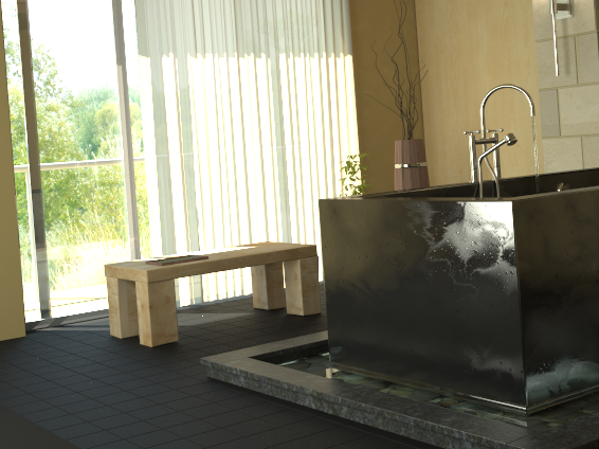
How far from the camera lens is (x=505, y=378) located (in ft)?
10.8

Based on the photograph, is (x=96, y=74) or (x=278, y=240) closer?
(x=96, y=74)

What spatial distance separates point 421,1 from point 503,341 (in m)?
4.43

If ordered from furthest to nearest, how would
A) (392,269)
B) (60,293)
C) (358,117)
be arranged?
(358,117)
(60,293)
(392,269)

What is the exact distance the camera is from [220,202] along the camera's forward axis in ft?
20.3

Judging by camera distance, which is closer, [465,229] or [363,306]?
[465,229]

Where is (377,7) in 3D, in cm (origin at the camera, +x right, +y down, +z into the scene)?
(59, -163, 700)

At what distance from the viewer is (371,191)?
7010 millimetres

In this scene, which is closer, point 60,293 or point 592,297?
point 592,297

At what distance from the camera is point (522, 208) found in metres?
3.20

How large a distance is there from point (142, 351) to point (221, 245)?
150 centimetres

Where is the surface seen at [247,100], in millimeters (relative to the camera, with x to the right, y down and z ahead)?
(-353, -837, 6271)

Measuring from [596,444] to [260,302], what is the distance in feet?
10.6

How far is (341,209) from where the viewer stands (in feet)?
12.8

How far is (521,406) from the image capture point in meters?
3.25

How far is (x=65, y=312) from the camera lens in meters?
5.78

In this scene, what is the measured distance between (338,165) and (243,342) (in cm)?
225

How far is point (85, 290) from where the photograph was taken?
5.85 meters

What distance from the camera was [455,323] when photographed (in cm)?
345

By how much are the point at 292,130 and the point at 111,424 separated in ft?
10.9

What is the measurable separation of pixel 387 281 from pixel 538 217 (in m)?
0.71

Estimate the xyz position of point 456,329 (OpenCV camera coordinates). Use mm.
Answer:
(569, 380, 3453)

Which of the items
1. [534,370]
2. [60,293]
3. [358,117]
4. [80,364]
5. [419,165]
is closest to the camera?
[534,370]
